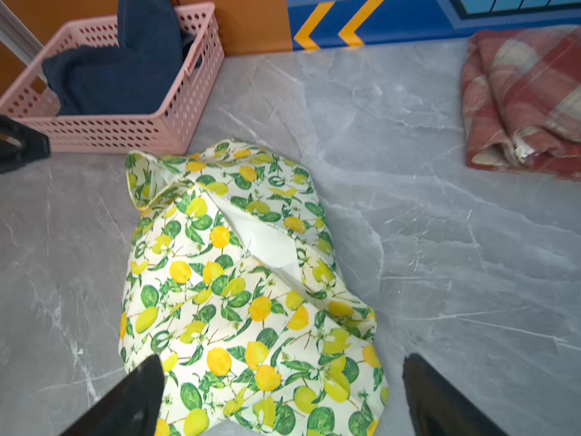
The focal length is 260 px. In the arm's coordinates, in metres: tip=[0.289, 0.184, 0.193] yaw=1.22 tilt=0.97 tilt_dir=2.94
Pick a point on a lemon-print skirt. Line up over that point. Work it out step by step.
Lemon-print skirt: pixel (239, 303)
Going straight down, the gripper lands at: (313, 367)
Error right in the picture ~ -0.065 m
Error up in the picture ~ 0.049 m
Picture right, in the arm's axes = (cos(yaw), sin(yaw)) = (cos(1.22), sin(1.22)) = (0.344, 0.939)
Picture up, in the arm's axes = (-sin(yaw), cos(yaw)) = (-0.939, 0.344)
Move = error right * picture right + error up * picture up = -0.065 * (0.344, 0.939) + 0.049 * (-0.939, 0.344) = (-0.068, -0.044) m
New position = tip + move = (0.289, 0.184) + (-0.068, -0.044) = (0.221, 0.140) m
Length of the move = sqrt((-0.068)**2 + (-0.044)**2) = 0.081 m
Already lined up (within 0.02 m)? 0.081 >= 0.02, so no
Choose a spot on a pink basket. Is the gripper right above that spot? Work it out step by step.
Pink basket: pixel (160, 132)
Going straight down, the gripper lands at: (313, 367)
Error right in the picture ~ -0.198 m
Error up in the picture ~ 0.276 m
Picture right, in the arm's axes = (cos(yaw), sin(yaw)) = (cos(1.22), sin(1.22)) = (0.344, 0.939)
Picture up, in the arm's axes = (-sin(yaw), cos(yaw)) = (-0.939, 0.344)
Move = error right * picture right + error up * picture up = -0.198 * (0.344, 0.939) + 0.276 * (-0.939, 0.344) = (-0.327, -0.091) m
New position = tip + move = (0.289, 0.184) + (-0.327, -0.091) = (-0.038, 0.093) m
Length of the move = sqrt((-0.327)**2 + (-0.091)**2) = 0.339 m
Lined up (within 0.02 m)? 0.339 >= 0.02, so no
